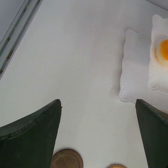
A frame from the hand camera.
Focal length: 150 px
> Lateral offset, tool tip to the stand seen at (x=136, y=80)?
120 mm right, approximately.
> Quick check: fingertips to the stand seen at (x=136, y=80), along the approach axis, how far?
235 mm ahead.
